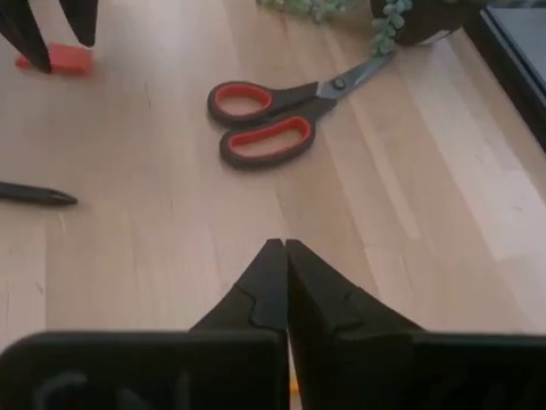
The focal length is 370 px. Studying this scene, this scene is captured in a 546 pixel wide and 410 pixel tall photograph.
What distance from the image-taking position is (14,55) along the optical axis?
0.810 ft

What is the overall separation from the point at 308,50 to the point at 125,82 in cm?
15.6

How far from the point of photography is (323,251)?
0.24 metres

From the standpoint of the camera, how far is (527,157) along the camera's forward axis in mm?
320

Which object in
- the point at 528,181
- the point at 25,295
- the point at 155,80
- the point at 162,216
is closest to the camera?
the point at 25,295

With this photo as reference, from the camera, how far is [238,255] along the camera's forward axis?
221 millimetres

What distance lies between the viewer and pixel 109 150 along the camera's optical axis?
23.1 centimetres

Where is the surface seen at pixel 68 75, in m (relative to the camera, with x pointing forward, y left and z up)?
(0.250, 0.145, 0.092)

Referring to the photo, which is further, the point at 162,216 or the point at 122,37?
the point at 122,37

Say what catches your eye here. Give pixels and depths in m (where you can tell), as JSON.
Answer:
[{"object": "scissors", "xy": [276, 114], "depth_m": 0.270}, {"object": "small orange-red eraser", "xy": [56, 59]}, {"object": "pale wooden desk", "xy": [430, 216], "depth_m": 0.269}]

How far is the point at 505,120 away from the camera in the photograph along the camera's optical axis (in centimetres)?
33.5

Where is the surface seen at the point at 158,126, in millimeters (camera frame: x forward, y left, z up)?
(248, 79, 54)

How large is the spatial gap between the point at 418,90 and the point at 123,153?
0.822ft

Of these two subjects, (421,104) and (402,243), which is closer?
(402,243)

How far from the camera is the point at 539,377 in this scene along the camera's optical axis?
3.6 cm

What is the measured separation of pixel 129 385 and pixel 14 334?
18.7cm

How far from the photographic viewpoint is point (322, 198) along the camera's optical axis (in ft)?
0.83

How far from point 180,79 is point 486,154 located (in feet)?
0.83
